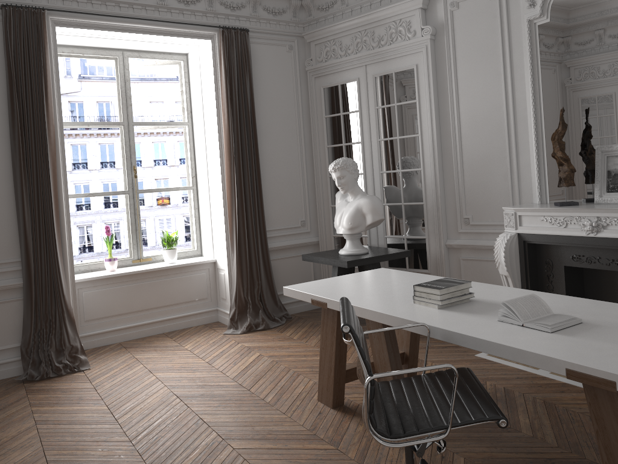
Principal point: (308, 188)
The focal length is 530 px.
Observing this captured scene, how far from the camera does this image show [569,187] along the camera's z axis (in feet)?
13.9

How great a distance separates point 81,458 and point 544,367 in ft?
8.30

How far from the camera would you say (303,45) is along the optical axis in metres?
6.18

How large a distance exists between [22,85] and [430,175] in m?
3.73

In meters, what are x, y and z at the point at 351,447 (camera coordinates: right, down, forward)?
(0.23, 1.41, 2.91)

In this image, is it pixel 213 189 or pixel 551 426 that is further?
pixel 213 189

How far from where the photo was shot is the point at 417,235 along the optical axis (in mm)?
5274

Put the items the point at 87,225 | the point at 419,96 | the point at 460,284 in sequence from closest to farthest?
the point at 460,284
the point at 419,96
the point at 87,225

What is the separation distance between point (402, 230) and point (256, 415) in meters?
2.58

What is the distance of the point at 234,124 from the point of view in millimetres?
5555

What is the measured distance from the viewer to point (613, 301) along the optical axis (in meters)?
3.99

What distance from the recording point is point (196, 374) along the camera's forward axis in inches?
167

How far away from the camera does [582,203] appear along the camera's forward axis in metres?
4.12

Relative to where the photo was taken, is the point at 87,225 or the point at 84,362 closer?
the point at 84,362

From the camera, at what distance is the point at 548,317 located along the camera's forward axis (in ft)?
7.86

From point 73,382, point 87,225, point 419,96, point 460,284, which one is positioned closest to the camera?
point 460,284

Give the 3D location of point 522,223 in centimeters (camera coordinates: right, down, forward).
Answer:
(168, 27, 418)

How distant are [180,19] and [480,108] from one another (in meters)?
3.05

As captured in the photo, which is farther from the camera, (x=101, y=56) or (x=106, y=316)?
(x=101, y=56)

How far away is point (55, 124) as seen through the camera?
15.4ft

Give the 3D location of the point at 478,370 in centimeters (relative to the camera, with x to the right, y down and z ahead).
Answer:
(124, 133, 389)

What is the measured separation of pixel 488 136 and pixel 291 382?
271 centimetres

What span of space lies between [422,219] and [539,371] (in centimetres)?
183
